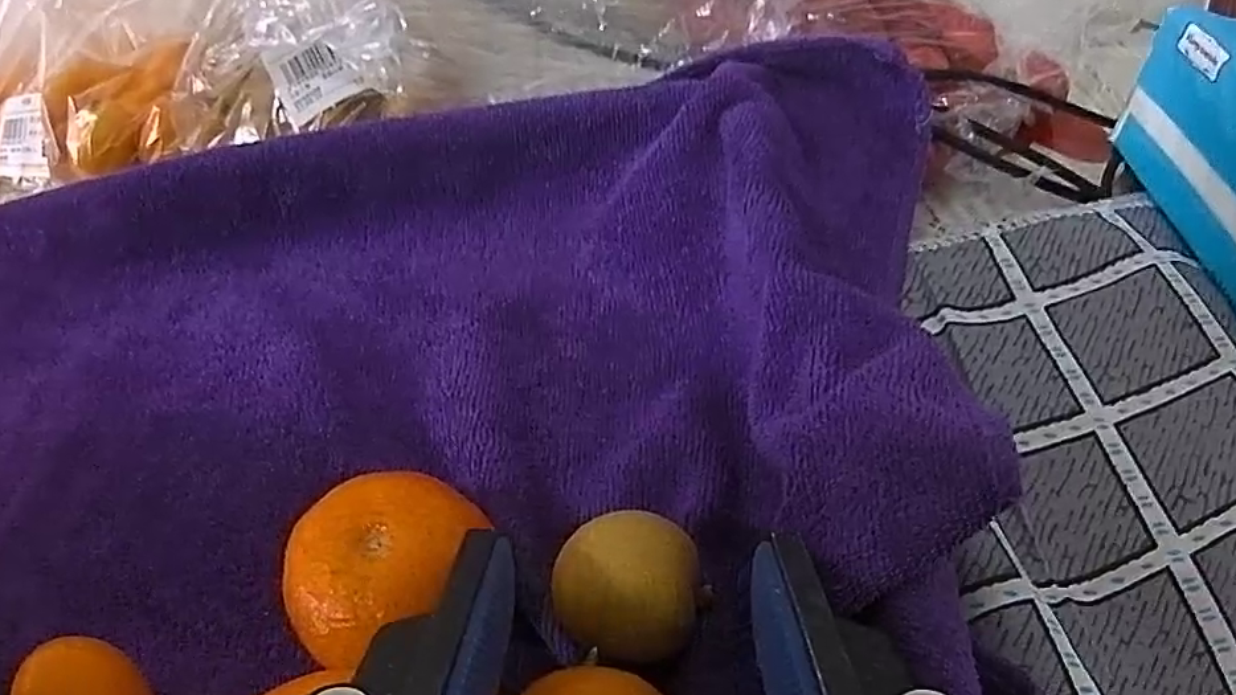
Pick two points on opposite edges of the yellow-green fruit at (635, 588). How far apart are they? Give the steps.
Physical size ≈ 2.6 cm
Opposite edges: (550, 572), (701, 602)
Apparent size = √((701 - 550)² + (602 - 572)²) = 154 px
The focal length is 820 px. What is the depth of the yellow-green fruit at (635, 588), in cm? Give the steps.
Distance from the camera = focal length · physical size / apparent size = 820 · 2.6 / 154 = 13.8 cm
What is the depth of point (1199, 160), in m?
0.183
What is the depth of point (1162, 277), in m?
0.182
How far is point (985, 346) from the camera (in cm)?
18.6
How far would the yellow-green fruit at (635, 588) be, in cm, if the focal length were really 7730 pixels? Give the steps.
Distance from the camera = focal length · physical size / apparent size = 7730 · 2.6 / 154 = 130.5 cm
